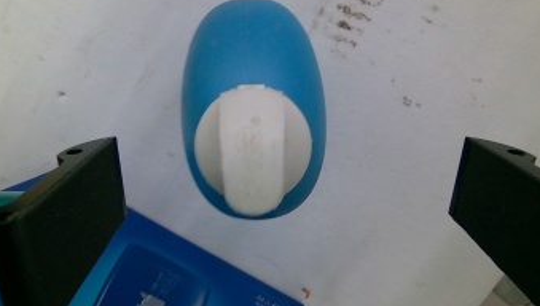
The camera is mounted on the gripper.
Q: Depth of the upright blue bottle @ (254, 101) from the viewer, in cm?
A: That's 9.2 centimeters.
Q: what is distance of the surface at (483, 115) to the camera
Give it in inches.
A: Estimated at 11.4 inches.
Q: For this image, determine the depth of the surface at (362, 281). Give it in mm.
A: It's 316 millimeters away.
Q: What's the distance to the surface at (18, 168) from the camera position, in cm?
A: It's roughly 28.4 centimeters from the lens.
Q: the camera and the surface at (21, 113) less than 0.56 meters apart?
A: yes
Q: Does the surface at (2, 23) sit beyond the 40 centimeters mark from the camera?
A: no
